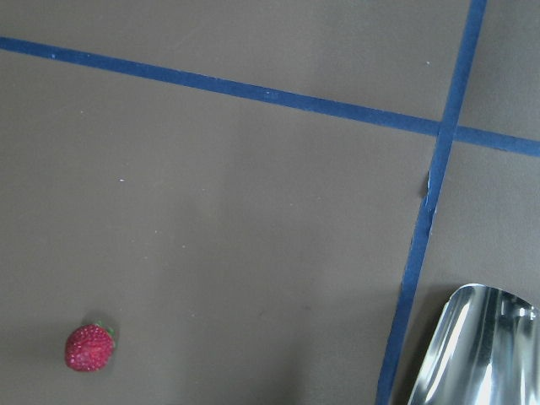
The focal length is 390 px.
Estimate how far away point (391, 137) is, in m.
0.26
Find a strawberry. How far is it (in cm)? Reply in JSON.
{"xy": [90, 343], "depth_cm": 26.3}
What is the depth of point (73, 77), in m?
0.29
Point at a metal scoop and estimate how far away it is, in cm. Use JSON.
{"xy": [481, 362], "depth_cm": 24.6}
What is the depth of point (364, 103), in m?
0.26
